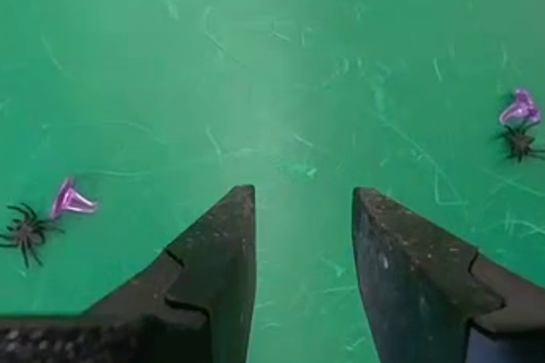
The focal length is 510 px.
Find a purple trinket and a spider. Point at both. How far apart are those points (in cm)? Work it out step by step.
Purple trinket: pixel (73, 197), depth ~ 27.5 cm
Spider: pixel (29, 235), depth ~ 26.7 cm
Offset in the image plane ~ 2.8 cm
Depth offset = 27.5 - 26.7 = 0.8 cm
Total distance = sqrt(offset in the image plane**2 + depth offset**2) = sqrt(2.8**2 + 0.8**2) = 2.9 cm
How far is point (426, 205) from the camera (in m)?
0.312
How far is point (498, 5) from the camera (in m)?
0.351
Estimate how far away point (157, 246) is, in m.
0.279
